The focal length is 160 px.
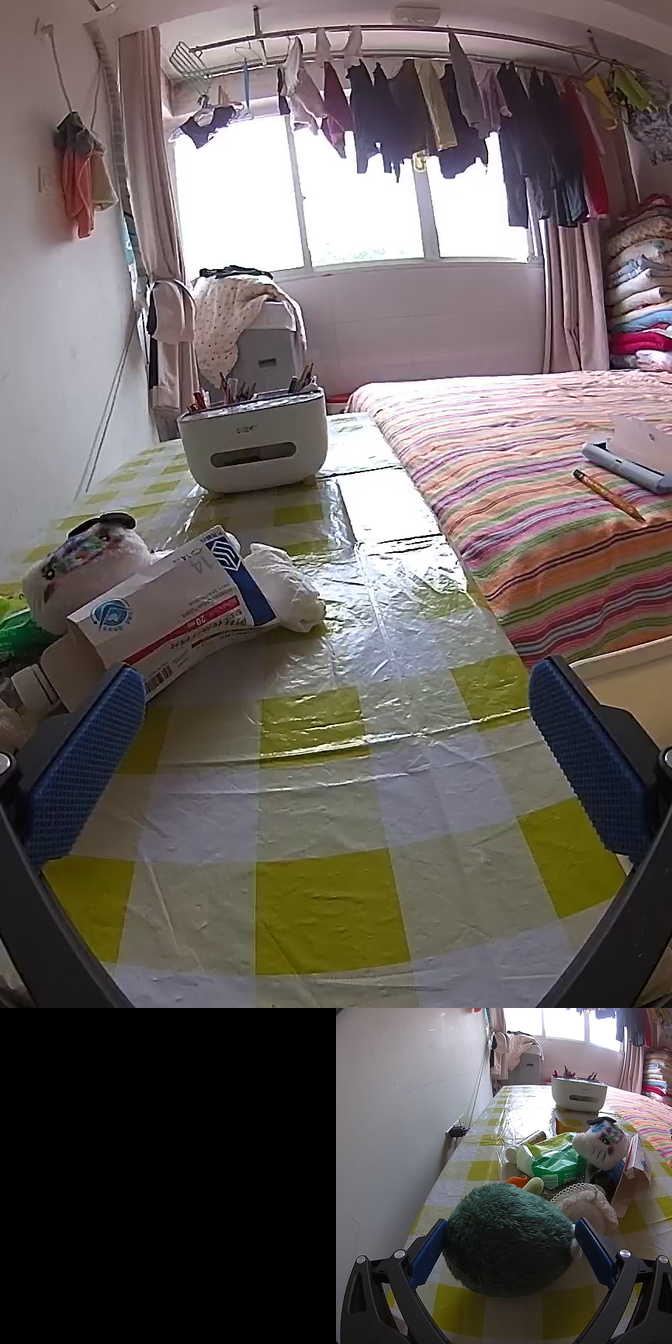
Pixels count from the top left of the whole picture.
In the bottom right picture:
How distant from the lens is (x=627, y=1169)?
0.160 m

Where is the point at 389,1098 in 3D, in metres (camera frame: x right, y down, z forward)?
(-0.325, -0.216, 0.322)

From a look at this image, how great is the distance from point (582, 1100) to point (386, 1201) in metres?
0.686

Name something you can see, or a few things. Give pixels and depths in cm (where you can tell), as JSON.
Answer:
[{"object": "crumpled green packet", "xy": [552, 1160], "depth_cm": 22.8}, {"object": "green plush toy", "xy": [505, 1241], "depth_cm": 8.9}, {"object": "socket", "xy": [461, 1120], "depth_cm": 85.5}, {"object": "white plush cat", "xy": [601, 1145], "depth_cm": 17.8}, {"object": "tipped paper cup", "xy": [532, 1140]}, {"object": "checked table", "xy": [469, 1168], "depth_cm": 28.8}]

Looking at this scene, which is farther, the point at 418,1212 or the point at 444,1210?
the point at 418,1212

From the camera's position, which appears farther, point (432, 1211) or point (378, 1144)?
point (378, 1144)

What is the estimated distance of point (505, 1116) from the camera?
18.80 inches

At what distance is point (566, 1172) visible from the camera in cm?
19.4

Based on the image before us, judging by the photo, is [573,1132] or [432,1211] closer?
[432,1211]

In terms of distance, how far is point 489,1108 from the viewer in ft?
1.846

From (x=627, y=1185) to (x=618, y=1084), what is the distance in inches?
123.03

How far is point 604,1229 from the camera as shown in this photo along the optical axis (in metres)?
0.137

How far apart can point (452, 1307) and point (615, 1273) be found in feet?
0.505

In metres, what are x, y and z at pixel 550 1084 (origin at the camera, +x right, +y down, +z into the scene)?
(0.702, -1.434, 2.116)

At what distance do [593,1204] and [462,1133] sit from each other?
0.676m

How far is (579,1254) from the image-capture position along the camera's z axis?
98mm

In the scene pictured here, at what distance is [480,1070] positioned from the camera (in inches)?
44.00

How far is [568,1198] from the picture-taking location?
0.491ft
